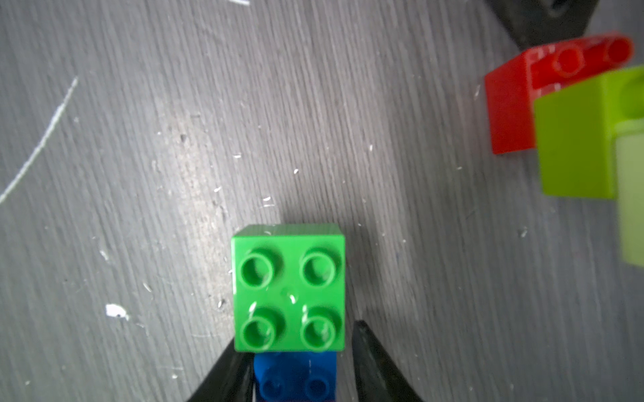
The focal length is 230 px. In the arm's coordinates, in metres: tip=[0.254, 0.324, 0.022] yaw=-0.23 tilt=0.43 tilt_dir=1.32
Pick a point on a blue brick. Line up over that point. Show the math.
Blue brick: pixel (296, 376)
Going straight down, the gripper lands at: (313, 331)
Gap right in the image ≈ -0.006 m
Gap up in the image ≈ -0.004 m
Image right, in the arm's axes = (cos(yaw), sin(yaw)) = (cos(-0.23), sin(-0.23)) = (0.974, -0.228)
Image up, in the arm's axes = (-sin(yaw), cos(yaw)) = (0.228, 0.974)
Move = gap right × image right + gap up × image up = -0.006 × (0.974, -0.228) + (-0.004) × (0.228, 0.974) = (-0.007, -0.003) m
Goal = tip + move = (0.254, 0.324) + (-0.007, -0.003) = (0.247, 0.321) m
Length of the move = √((-0.007)² + (-0.003)²) = 0.008 m
Lined up already (within 0.02 m)? 0.008 < 0.02, so yes
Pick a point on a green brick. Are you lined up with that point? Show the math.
Green brick: pixel (289, 285)
Going straight down, the gripper lands at: (313, 331)
Gap right in the image ≈ -0.008 m
Gap up in the image ≈ 0.029 m
Image right, in the arm's axes = (cos(yaw), sin(yaw)) = (cos(-0.23), sin(-0.23)) = (0.974, -0.228)
Image up, in the arm's axes = (-sin(yaw), cos(yaw)) = (0.228, 0.974)
Move = gap right × image right + gap up × image up = -0.008 × (0.974, -0.228) + 0.029 × (0.228, 0.974) = (-0.001, 0.030) m
Goal = tip + move = (0.254, 0.324) + (-0.001, 0.030) = (0.253, 0.354) m
Length of the move = √((-0.001)² + 0.030²) = 0.030 m
Lined up (within 0.02 m)? 0.030 ≥ 0.02, so no
